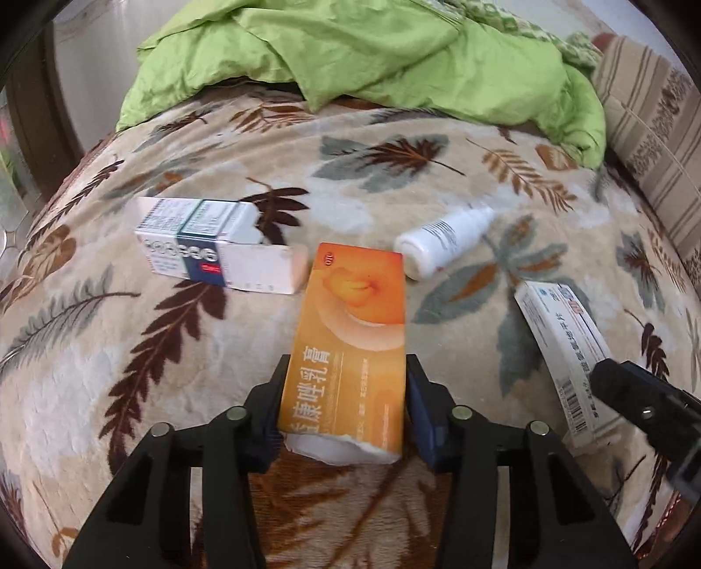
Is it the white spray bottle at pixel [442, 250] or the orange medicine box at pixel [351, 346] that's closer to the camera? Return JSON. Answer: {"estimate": "orange medicine box"}
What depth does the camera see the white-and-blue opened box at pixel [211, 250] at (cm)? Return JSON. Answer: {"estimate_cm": 13.0}
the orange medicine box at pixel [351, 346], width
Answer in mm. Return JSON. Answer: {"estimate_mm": 45}
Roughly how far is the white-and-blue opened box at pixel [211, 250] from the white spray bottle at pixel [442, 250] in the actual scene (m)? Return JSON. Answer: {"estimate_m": 0.127}
